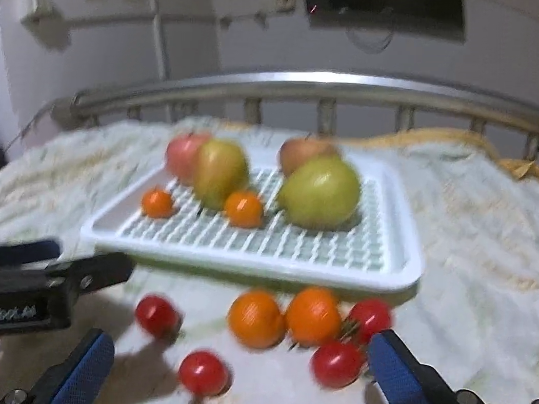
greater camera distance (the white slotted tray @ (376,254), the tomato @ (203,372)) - the white slotted tray
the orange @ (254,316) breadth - 3.4 cm
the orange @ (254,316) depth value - 19.5 cm
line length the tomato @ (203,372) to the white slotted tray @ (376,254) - 18.3 cm
